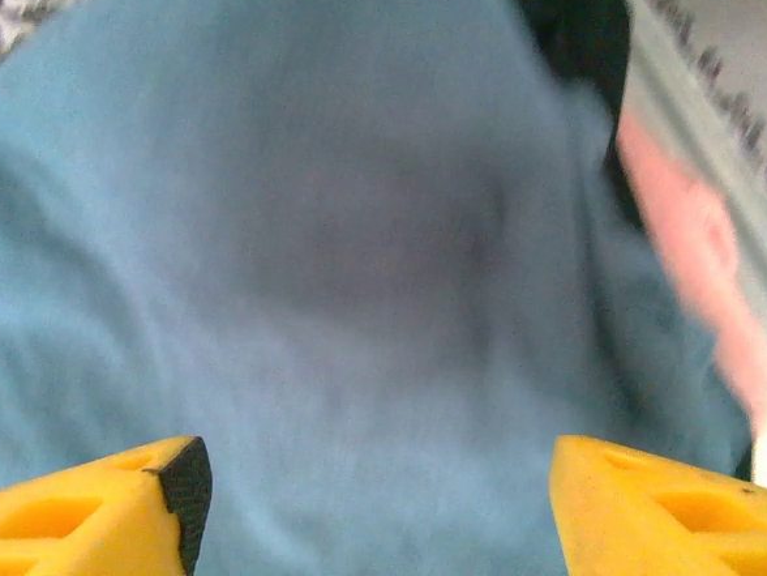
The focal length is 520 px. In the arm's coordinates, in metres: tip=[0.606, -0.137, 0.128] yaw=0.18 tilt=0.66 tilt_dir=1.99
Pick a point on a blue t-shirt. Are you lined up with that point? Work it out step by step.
Blue t-shirt: pixel (351, 238)
Where the gripper would land if lowered straight down: (415, 423)
Gap right in the picture ≈ -0.017 m
Gap up in the picture ≈ 0.056 m
Picture right, in the arm's axes = (cos(yaw), sin(yaw)) = (cos(0.18), sin(0.18)) = (0.984, 0.179)
Picture up, in the arm's axes = (-sin(yaw), cos(yaw)) = (-0.179, 0.984)
Move = gap right × picture right + gap up × picture up = -0.017 × (0.984, 0.179) + 0.056 × (-0.179, 0.984) = (-0.027, 0.052) m
Goal = tip + move = (0.606, -0.137) + (-0.027, 0.052) = (0.579, -0.085) m
Length of the move = √((-0.027)² + 0.052²) = 0.059 m
Lined up (within 0.02 m)? 0.059 ≥ 0.02, so no
